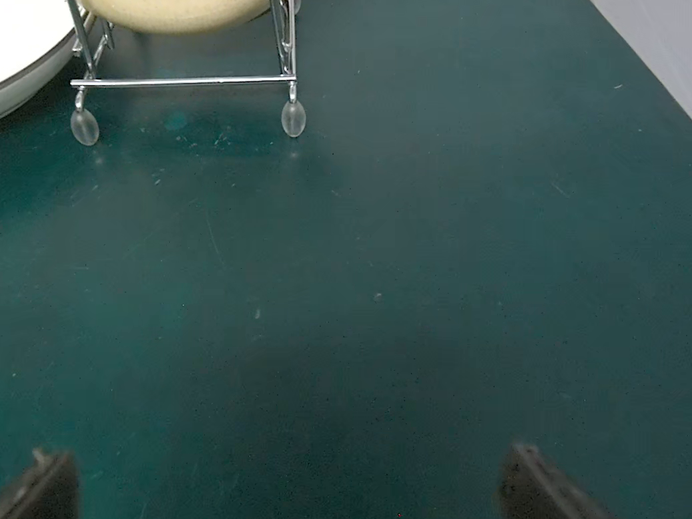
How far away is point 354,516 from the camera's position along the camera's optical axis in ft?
0.523

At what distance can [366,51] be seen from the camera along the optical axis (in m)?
0.310

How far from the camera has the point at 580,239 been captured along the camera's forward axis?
0.774ft

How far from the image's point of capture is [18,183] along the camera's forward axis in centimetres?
21.8

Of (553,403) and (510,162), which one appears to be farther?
(510,162)

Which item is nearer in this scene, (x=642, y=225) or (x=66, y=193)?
(x=66, y=193)

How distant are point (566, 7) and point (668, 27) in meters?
0.069

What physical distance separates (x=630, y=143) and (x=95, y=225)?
0.300 meters

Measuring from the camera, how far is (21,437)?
15.6 cm

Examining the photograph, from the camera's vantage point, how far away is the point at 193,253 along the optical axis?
0.679 ft

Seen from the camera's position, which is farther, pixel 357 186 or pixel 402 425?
pixel 357 186

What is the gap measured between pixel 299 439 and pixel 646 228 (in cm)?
19.6

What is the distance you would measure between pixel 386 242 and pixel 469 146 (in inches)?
3.35

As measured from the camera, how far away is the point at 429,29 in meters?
0.334

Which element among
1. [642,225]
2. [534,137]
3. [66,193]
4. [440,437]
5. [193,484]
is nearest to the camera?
[193,484]

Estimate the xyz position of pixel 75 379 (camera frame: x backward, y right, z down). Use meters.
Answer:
(-0.169, -0.108, 0.045)

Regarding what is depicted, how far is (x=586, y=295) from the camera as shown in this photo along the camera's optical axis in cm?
21.9

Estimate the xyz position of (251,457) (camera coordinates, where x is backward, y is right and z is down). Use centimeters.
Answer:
(-16.4, -3.5, 6.6)

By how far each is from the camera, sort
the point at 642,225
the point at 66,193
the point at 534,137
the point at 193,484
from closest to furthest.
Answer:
1. the point at 193,484
2. the point at 66,193
3. the point at 642,225
4. the point at 534,137

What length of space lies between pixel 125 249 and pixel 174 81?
0.357ft

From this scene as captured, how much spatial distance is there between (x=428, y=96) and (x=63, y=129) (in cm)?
22.5

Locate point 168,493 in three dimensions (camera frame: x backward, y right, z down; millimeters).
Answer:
(-154, -62, 75)

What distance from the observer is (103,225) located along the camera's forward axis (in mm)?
210
